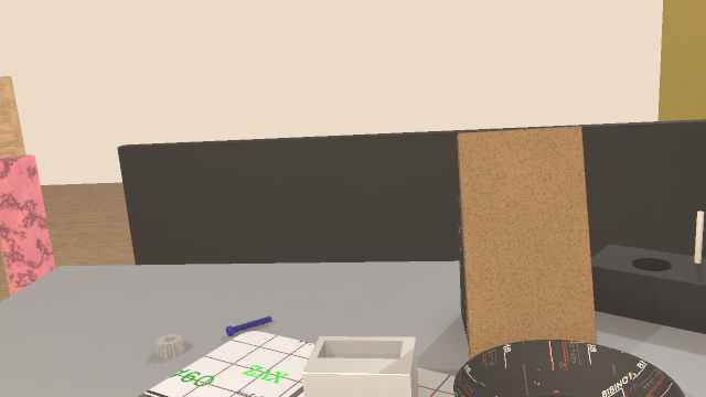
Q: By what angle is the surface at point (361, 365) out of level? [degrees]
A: approx. 0°
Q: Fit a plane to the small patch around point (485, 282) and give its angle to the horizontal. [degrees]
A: approx. 72°
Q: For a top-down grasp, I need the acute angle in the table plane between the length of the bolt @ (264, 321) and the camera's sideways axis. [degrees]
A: approx. 32°
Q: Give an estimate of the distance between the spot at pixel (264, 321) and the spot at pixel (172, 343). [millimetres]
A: approx. 86 mm
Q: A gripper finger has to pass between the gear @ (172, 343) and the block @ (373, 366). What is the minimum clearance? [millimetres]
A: approx. 144 mm
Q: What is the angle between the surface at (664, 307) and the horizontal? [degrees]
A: approx. 90°
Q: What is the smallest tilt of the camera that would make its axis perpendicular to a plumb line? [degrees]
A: approx. 14°
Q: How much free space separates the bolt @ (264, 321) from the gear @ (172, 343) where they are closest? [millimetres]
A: approx. 39 mm
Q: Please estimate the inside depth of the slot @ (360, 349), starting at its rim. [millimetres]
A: approx. 11 mm
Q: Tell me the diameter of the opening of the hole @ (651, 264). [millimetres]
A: approx. 34 mm
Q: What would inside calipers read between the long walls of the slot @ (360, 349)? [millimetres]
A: approx. 27 mm
